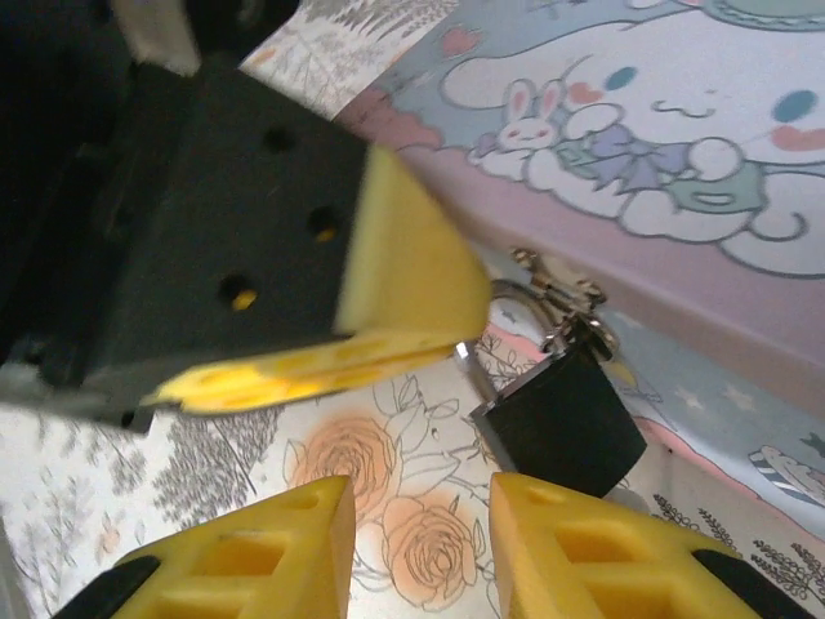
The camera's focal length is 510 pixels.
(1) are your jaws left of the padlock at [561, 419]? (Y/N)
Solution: Y
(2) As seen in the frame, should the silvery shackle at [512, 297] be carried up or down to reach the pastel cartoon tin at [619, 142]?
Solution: up
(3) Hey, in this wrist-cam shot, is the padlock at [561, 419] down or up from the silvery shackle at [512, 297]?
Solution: down
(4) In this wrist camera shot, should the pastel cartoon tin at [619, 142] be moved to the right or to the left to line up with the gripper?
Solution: left
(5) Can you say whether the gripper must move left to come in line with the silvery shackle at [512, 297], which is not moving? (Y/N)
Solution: N
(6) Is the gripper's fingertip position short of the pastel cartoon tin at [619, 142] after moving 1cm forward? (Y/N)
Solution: Y
